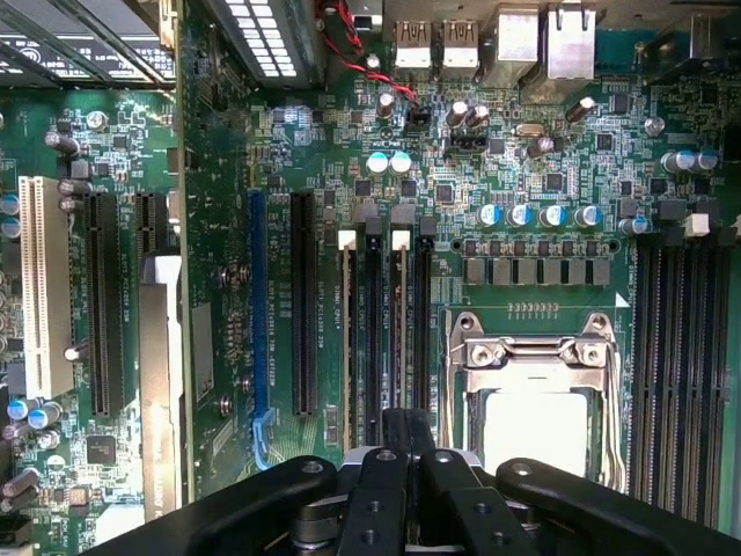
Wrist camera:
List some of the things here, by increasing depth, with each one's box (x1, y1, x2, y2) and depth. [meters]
red wire: [315, 0, 418, 105]; 0.155 m
white PCI slot: [19, 176, 74, 398]; 0.171 m
black PCIe slot: [83, 192, 124, 416]; 0.178 m
black PCIe slot: [134, 192, 168, 271]; 0.178 m
black PCIe slot: [412, 234, 434, 410]; 0.178 m
blue silver capacitor: [7, 398, 43, 420]; 0.181 m
blue silver capacitor: [505, 204, 531, 227]; 0.181 m
blue silver capacitor: [690, 149, 719, 174]; 0.182 m
blue silver capacitor: [661, 151, 696, 174]; 0.182 m
blue silver capacitor: [538, 205, 566, 227]; 0.182 m
blue PCIe slot: [249, 190, 270, 418]; 0.182 m
blue silver capacitor: [574, 205, 603, 228]; 0.182 m
black PCIe slot: [291, 192, 317, 416]; 0.182 m
blue silver capacitor: [28, 402, 63, 430]; 0.184 m
blue silver capacitor: [618, 217, 651, 236]; 0.184 m
black PCIe slot: [630, 242, 661, 502]; 0.188 m
green circuit board: [0, 2, 741, 555]; 0.188 m
black PCIe slot: [364, 218, 383, 446]; 0.189 m
black PCIe slot: [697, 248, 731, 528]; 0.192 m
black PCIe slot: [652, 248, 684, 511]; 0.192 m

